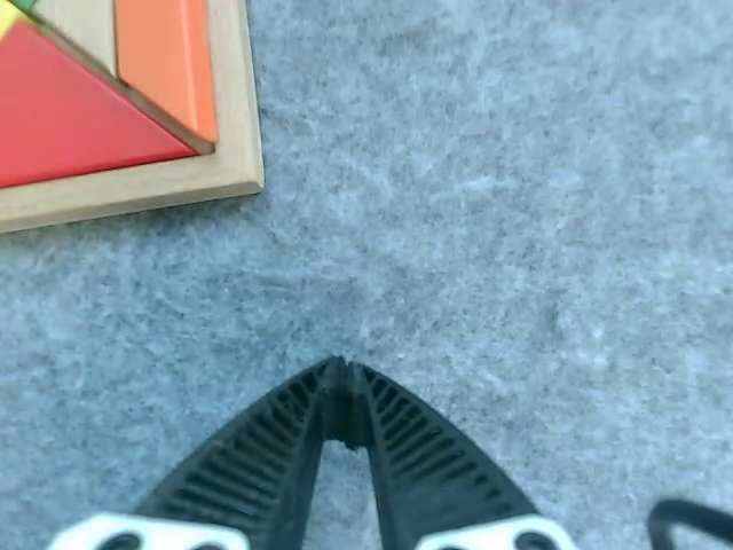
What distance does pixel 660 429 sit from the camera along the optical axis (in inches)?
4.96

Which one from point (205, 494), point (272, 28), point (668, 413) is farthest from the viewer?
point (272, 28)

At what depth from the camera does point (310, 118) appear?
0.470 ft

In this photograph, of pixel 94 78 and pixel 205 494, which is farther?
pixel 94 78

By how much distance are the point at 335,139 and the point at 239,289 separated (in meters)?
0.048

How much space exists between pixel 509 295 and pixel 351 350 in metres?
0.043

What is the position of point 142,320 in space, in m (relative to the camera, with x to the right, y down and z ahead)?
(-0.064, 0.012, 0.140)

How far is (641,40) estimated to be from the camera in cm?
13.9

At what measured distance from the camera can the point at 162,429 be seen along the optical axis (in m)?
0.135

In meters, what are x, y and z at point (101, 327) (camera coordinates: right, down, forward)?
(-0.075, 0.014, 0.140)

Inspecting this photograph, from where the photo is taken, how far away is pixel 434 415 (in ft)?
0.342

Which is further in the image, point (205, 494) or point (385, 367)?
point (385, 367)

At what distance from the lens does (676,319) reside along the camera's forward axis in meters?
0.129

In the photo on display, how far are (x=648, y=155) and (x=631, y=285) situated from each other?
3.5 centimetres

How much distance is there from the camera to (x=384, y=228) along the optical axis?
0.137 m

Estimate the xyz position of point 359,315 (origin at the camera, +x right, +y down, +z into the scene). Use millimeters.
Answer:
(-5, 11, 135)

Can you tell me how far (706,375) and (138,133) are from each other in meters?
0.157

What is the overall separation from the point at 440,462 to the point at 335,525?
0.166 ft

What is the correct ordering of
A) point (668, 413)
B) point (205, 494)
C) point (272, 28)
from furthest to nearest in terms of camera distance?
point (272, 28)
point (668, 413)
point (205, 494)

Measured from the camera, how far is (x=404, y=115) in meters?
0.141

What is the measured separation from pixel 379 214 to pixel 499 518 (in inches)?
3.18

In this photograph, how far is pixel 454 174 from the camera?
13.8cm

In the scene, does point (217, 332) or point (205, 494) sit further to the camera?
point (217, 332)
